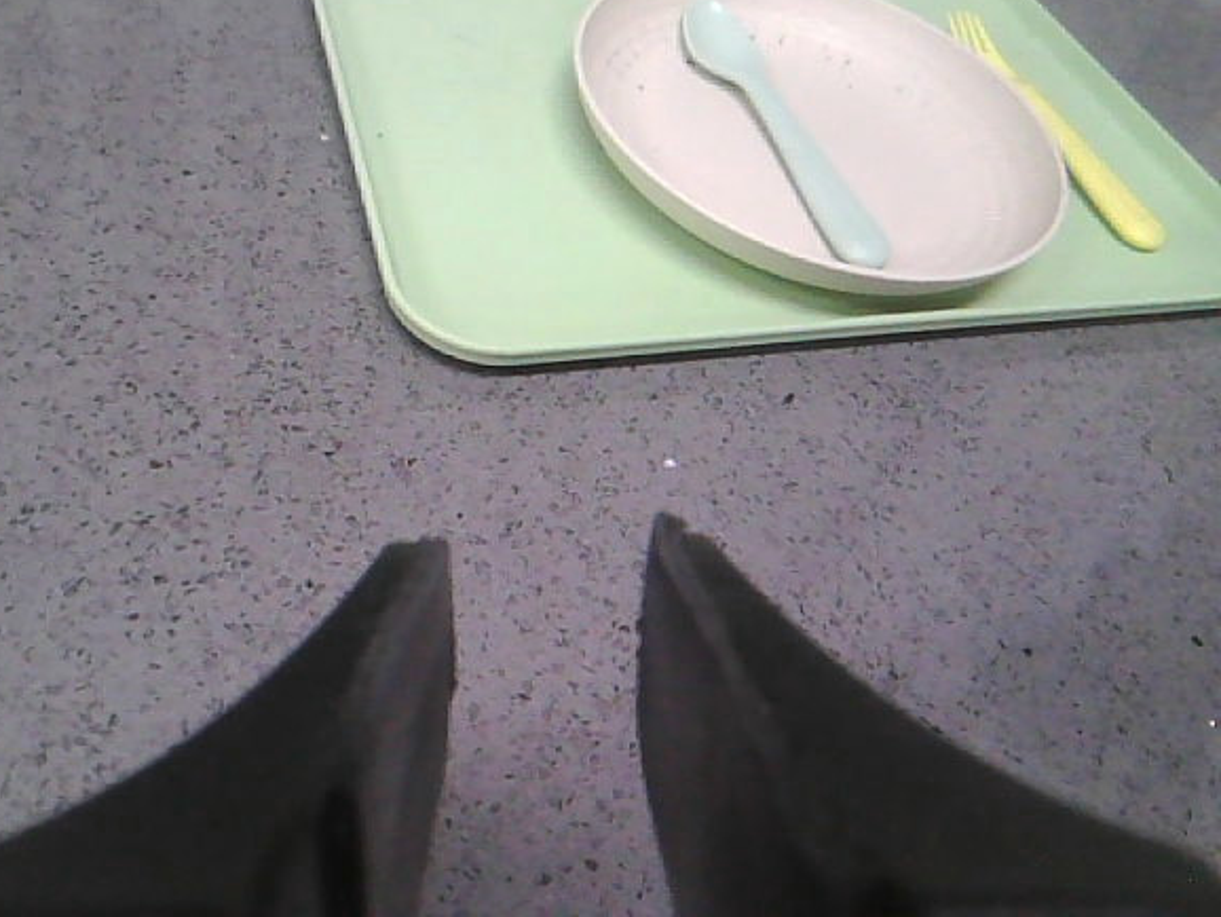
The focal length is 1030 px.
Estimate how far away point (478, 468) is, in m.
0.296
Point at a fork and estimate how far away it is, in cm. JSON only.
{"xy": [1105, 189], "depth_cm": 44.2}
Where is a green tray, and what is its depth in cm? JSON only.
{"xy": [524, 252], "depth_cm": 35.5}
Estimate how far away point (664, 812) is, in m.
0.101
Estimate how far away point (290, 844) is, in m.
0.063
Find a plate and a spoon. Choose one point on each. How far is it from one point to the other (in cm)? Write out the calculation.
Plate: pixel (936, 144), depth ≈ 44.4 cm
Spoon: pixel (721, 45), depth ≈ 44.6 cm
Difference across the image ≈ 10.1 cm
Depth difference = 44.6 - 44.4 = 0.2 cm
Straight-line distance = √(difference across the image² + depth difference²) = √(10.1² + 0.2²) = 10.1 cm
